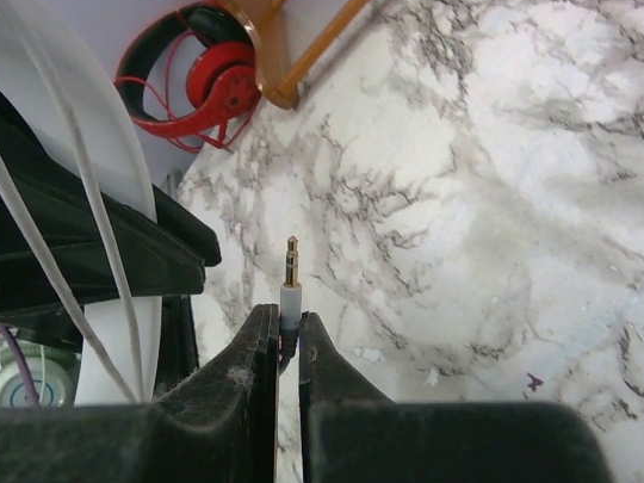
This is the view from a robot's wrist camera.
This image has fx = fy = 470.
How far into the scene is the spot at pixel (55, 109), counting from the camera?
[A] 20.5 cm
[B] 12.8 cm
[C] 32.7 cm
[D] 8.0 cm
B
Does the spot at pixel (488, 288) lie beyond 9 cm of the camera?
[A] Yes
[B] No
A
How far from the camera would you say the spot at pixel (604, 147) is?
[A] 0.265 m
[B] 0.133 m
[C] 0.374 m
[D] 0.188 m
D
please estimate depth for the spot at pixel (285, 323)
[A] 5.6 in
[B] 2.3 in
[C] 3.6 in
A
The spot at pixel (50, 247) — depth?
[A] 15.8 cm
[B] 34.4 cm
A
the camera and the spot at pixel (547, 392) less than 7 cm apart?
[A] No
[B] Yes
A
